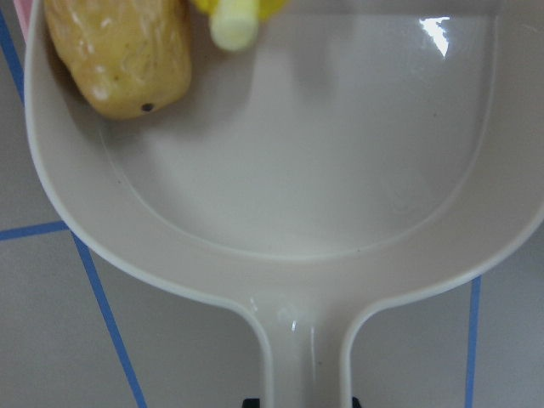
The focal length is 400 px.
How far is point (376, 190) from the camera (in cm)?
18.9
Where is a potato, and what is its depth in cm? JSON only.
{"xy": [119, 55], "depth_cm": 16.9}
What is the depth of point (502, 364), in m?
0.486
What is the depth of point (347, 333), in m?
0.142
